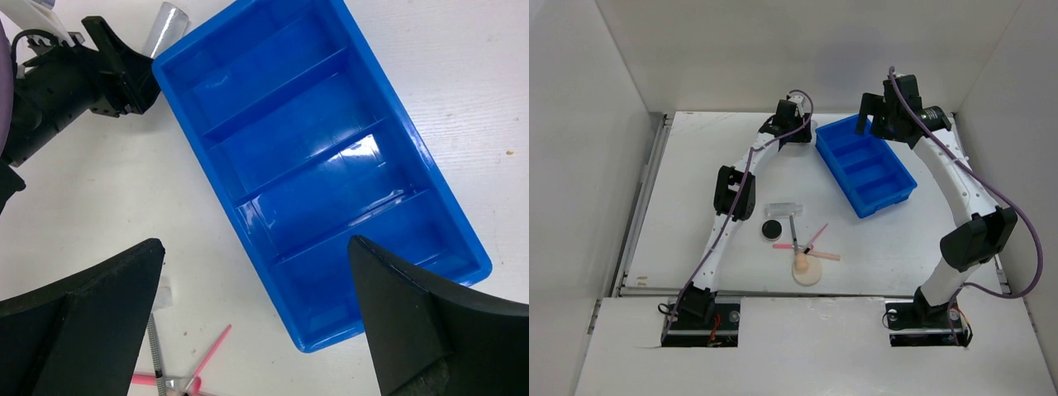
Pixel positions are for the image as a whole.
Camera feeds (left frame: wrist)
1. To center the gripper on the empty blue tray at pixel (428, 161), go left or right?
right
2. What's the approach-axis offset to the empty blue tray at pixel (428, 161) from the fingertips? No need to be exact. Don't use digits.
thirteen centimetres
